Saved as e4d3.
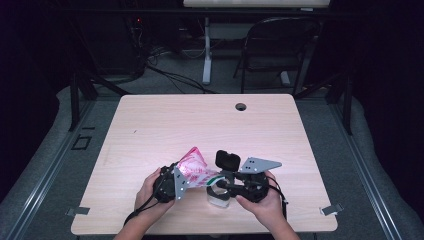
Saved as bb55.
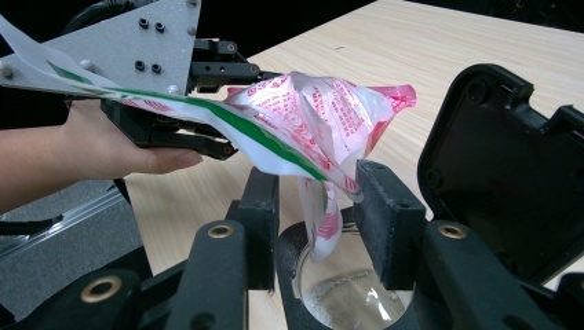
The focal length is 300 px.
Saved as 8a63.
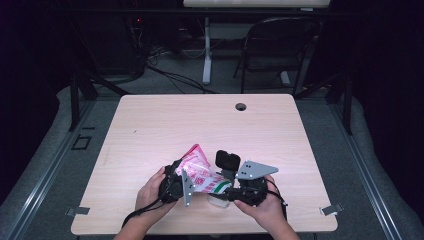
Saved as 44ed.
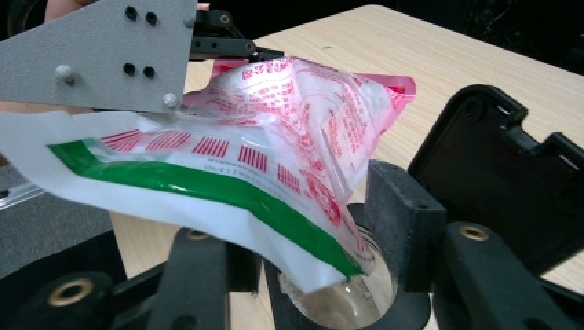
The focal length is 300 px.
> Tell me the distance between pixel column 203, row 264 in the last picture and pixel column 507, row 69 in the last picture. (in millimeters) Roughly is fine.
520 millimetres
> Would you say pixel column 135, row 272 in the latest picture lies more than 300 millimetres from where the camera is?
no
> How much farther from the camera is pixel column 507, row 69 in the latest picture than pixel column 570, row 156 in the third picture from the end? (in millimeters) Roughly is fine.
341 millimetres
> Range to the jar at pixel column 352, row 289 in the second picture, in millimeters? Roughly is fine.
216 millimetres
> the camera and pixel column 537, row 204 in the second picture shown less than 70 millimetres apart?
no
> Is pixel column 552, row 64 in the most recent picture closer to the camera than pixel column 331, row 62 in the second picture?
no
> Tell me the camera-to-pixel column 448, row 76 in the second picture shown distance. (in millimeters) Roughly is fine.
384 millimetres
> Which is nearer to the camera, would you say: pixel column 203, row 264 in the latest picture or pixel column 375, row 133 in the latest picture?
pixel column 203, row 264 in the latest picture
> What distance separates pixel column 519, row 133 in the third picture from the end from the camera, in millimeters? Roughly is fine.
103 millimetres
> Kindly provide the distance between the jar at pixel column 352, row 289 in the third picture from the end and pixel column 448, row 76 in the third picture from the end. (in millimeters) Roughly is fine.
310 millimetres
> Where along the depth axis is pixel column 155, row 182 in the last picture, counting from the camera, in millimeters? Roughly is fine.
84 millimetres
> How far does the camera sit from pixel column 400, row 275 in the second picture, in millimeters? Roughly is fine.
79 millimetres
